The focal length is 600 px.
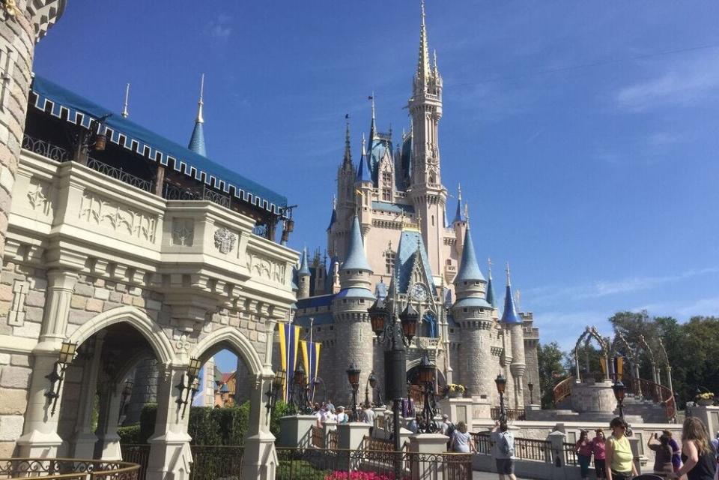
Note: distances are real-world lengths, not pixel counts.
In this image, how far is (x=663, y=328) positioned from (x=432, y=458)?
69.9 meters

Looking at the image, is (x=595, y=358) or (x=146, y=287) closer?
(x=146, y=287)

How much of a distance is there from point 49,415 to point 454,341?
47.5 m

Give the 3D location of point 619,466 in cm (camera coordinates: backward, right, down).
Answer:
(-890, 385, 336)

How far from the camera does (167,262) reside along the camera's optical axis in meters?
11.2

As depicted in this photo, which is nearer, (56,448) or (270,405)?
(56,448)

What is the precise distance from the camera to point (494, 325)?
5931cm

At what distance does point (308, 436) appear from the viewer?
18797mm

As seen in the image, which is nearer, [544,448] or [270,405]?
[270,405]

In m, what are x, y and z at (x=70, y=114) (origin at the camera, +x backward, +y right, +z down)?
(-10.80, -5.21, -2.26)

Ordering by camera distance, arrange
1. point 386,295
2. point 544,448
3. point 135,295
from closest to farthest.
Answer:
1. point 135,295
2. point 544,448
3. point 386,295

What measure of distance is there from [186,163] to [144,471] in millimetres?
6915

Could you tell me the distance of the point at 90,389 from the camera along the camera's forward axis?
41.5 ft

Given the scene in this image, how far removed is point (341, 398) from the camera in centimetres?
4875

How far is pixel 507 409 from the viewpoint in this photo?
39.7 m

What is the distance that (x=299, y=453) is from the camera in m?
17.4

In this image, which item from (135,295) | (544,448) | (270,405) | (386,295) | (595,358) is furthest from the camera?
(595,358)

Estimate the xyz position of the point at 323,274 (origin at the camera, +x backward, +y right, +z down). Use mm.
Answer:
(-67188, -4070, 3902)

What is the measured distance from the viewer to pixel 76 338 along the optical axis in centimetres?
977

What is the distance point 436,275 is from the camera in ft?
210

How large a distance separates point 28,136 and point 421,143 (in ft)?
194

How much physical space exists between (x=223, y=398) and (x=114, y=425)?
162ft

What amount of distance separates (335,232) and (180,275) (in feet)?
187
